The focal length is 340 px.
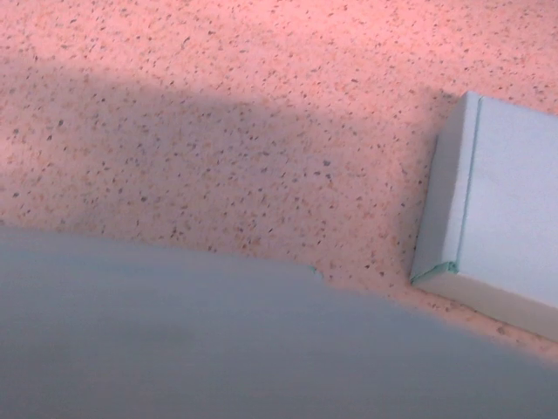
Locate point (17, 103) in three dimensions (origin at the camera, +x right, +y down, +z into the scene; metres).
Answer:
(-0.171, -0.071, 0.220)

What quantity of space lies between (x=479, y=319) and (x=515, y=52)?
0.657 feet

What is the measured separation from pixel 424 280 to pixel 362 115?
0.371 feet

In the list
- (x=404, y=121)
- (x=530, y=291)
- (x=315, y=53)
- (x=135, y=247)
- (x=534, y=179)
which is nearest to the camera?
(x=530, y=291)

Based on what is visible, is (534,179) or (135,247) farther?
(135,247)

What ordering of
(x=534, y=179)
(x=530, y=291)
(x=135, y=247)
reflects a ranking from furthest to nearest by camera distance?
(x=135, y=247) > (x=534, y=179) > (x=530, y=291)

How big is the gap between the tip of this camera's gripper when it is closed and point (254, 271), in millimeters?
90

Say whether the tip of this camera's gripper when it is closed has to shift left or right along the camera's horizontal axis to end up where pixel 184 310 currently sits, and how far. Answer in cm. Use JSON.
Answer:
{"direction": "left", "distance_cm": 4.9}

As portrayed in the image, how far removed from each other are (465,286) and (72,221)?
0.206m

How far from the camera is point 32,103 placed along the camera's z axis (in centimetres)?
22.0

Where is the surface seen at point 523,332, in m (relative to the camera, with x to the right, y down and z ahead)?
(0.126, 0.062, 0.175)

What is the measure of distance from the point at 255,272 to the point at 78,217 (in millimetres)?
106

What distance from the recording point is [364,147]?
0.214 m

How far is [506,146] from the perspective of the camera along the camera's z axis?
0.550ft

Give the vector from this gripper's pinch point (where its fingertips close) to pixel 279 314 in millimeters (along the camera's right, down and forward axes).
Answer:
(-2, 15, 75)

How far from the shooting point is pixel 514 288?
0.463 ft

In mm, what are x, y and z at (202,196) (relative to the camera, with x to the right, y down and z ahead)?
(-45, -9, 198)

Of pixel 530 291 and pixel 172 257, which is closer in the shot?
pixel 530 291

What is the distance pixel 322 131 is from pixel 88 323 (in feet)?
0.552

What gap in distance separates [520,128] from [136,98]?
8.90 inches

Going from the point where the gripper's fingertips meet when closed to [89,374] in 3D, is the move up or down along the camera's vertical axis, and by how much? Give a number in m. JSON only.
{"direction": "down", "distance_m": 0.040}

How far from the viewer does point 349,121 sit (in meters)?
0.221

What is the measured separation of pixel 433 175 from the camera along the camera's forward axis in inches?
7.84

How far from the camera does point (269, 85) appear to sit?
23.1 cm

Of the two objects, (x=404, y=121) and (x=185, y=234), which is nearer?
(x=185, y=234)

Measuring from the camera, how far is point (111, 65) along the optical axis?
234 millimetres

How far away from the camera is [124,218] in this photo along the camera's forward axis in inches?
7.56
